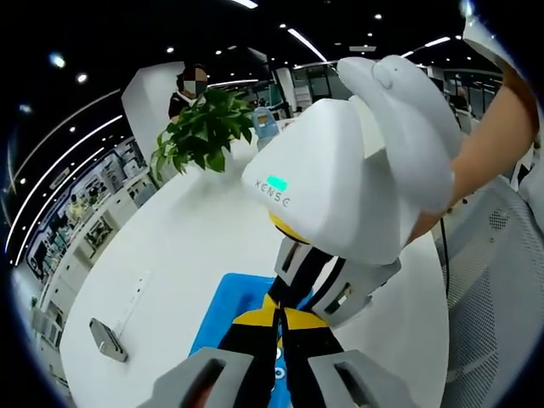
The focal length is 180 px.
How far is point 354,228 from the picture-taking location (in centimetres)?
4.8

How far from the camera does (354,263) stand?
9.9 centimetres

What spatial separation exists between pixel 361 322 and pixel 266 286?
0.452 feet

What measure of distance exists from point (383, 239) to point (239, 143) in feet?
3.67

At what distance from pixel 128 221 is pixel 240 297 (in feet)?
2.76

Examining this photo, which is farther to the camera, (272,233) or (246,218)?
(246,218)

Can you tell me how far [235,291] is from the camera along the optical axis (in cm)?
23.7

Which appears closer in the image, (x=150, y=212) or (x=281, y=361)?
(x=281, y=361)

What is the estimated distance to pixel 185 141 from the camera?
441 millimetres

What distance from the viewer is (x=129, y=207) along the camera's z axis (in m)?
1.73

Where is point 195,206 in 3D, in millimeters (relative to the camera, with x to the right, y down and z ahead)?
(-271, -34, 542)

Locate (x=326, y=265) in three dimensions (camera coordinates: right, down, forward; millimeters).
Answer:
(76, 77, 266)

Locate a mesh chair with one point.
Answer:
[493,255]

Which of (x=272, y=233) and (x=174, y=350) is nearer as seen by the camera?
(x=174, y=350)

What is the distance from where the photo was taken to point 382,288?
207 millimetres

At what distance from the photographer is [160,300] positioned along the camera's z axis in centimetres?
28.4

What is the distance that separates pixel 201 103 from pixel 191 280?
0.52 meters

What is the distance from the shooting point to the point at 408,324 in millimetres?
153
